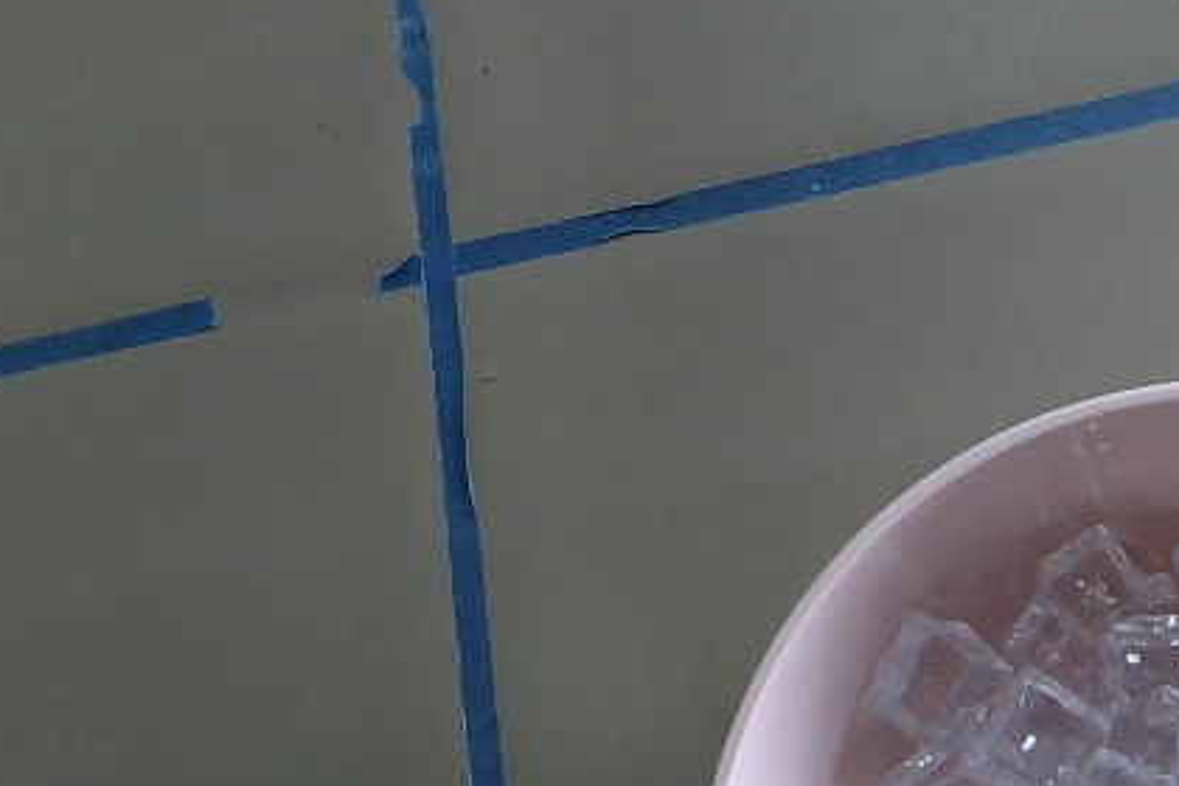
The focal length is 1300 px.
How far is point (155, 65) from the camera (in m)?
0.418
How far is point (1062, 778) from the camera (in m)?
0.286
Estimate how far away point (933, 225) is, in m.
0.362
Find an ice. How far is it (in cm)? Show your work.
Pixel: (938, 677)
Edges: (901, 731), (970, 628)
Size in pixels = √((970 − 901)² + (731 − 628)²) = 124 px
Physical size ≈ 2.8 cm
Distance from the camera = focal length × physical size ÷ size in pixels = 1300 × 2.8 ÷ 124 = 29.4 cm
